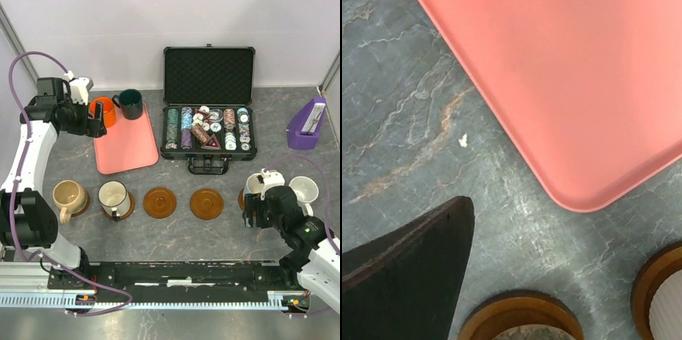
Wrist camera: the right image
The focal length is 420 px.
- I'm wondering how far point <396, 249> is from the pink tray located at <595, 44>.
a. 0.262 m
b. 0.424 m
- a
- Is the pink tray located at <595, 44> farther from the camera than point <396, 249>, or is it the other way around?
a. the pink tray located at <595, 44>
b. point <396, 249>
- a
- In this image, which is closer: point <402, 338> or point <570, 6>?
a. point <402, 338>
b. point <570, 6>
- a
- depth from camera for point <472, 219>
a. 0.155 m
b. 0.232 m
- a
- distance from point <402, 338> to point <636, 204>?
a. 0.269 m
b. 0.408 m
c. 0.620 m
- a
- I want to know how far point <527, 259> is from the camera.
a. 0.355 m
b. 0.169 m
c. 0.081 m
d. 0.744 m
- a
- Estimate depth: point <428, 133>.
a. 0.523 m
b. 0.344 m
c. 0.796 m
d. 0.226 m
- b
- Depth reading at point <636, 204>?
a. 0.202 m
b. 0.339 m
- b
